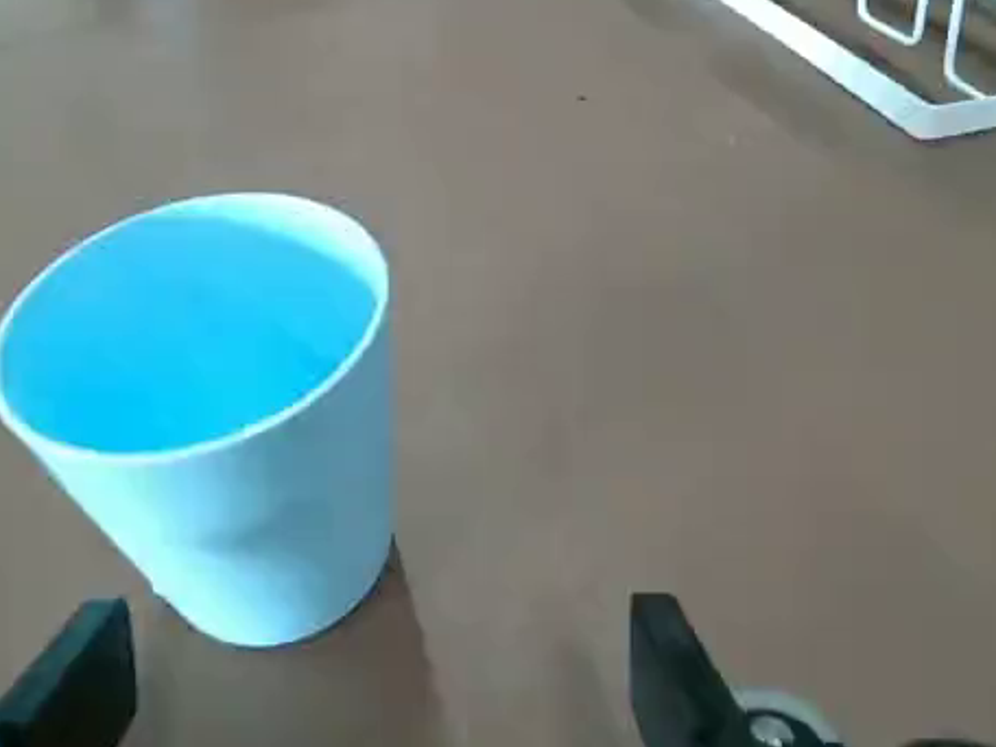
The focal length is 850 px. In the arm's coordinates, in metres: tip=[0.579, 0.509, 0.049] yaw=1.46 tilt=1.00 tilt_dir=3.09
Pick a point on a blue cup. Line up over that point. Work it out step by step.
Blue cup: pixel (186, 368)
Going straight down, the gripper lands at: (415, 709)
Gap right in the picture ≈ -0.050 m
Gap up in the picture ≈ 0.062 m
Picture right, in the arm's axes = (cos(yaw), sin(yaw)) = (cos(1.46), sin(1.46)) = (0.111, 0.994)
Picture up, in the arm's axes = (-sin(yaw), cos(yaw)) = (-0.994, 0.111)
Move = gap right × picture right + gap up × picture up = -0.050 × (0.111, 0.994) + 0.062 × (-0.994, 0.111) = (-0.067, -0.043) m
New position = tip + move = (0.579, 0.509) + (-0.067, -0.043) = (0.512, 0.466) m
Length of the move = √((-0.067)² + (-0.043)²) = 0.080 m
Already lined up (within 0.02 m)? 0.080 ≥ 0.02, so no
